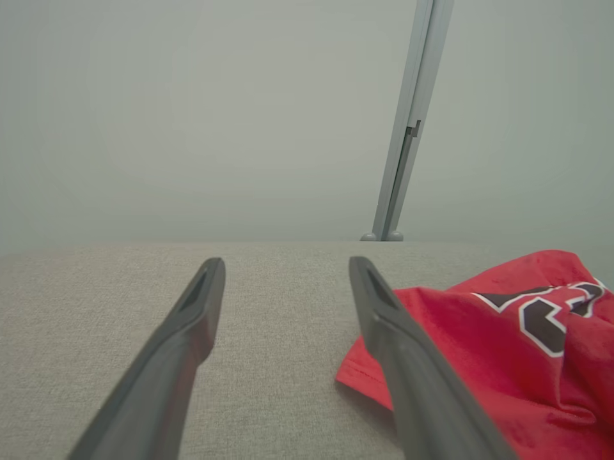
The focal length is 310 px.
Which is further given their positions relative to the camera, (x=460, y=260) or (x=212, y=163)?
(x=212, y=163)

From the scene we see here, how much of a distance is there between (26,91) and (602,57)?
1.16 metres

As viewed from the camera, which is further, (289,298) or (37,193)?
(37,193)

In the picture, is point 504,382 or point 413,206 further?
point 413,206

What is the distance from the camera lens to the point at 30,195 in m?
0.61

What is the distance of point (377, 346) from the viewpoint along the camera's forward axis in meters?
0.08

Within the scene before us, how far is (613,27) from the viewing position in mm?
642

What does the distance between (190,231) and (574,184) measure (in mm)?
953

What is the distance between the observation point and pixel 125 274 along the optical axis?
0.34m

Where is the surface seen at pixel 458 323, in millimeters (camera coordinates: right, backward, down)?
(118, -242, 73)

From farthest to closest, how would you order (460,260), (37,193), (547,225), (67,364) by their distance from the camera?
(547,225)
(37,193)
(460,260)
(67,364)

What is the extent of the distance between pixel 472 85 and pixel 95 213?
33.07 inches

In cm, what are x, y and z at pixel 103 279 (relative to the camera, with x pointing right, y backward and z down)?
(-22.0, -32.5, 5.4)

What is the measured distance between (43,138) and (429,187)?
81.7cm

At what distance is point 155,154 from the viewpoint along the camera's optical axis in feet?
2.02

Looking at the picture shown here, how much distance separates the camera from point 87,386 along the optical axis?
0.21 m

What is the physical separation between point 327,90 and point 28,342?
1.950 ft

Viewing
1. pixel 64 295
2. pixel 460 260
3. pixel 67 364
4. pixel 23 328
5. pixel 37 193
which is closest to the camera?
pixel 67 364

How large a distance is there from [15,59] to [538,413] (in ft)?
2.76

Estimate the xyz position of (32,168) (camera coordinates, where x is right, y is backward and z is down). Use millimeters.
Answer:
(-546, -590, -123)

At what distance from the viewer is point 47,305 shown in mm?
282

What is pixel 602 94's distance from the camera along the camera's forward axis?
70.2 centimetres

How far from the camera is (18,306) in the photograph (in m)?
0.28
